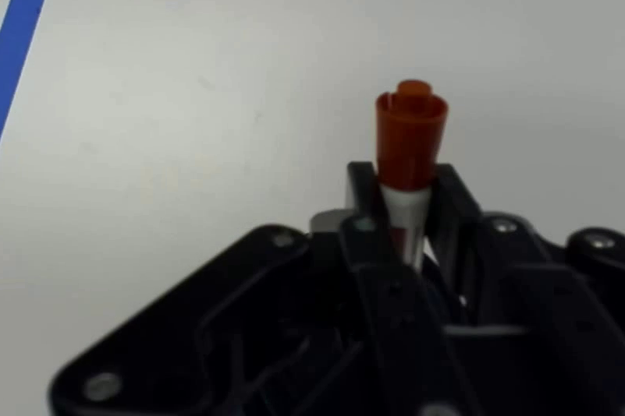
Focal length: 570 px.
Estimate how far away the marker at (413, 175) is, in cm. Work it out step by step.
True span: about 1.5 cm
Opposite edges: (378, 175), (434, 175)
Span in the image = 434 - 378 = 56 px
Distance = focal length * true span / span in the image = 570 * 1.5 / 56 = 15.3 cm
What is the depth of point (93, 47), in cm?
38.6
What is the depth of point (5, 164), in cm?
36.4
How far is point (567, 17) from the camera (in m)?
0.382
